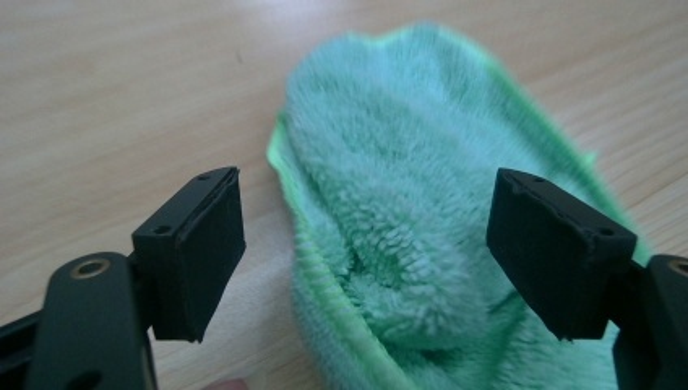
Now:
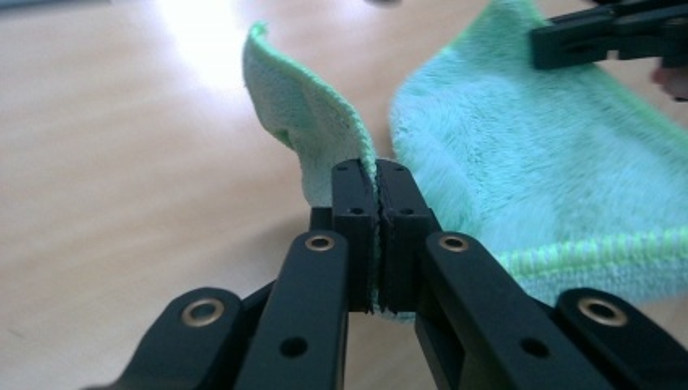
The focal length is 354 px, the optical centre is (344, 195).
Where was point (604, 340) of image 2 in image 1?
on the gripper
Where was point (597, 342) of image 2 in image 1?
on the gripper
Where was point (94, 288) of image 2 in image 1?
[294, 37]
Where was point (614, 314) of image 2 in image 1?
on the gripper
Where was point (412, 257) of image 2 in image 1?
on the gripper
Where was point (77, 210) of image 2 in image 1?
out of view
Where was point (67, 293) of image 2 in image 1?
[272, 38]
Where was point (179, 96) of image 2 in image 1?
out of view
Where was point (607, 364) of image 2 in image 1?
on the gripper
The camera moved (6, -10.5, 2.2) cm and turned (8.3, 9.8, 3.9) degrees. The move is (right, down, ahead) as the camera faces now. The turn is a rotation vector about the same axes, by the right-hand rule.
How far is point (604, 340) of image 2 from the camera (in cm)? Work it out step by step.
Same point in image 1: it moves with the camera, so can't triangulate
Depth ~ 5.1 cm
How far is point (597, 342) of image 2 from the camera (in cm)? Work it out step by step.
Same point in image 1: it moves with the camera, so can't triangulate
Depth ~ 5.1 cm
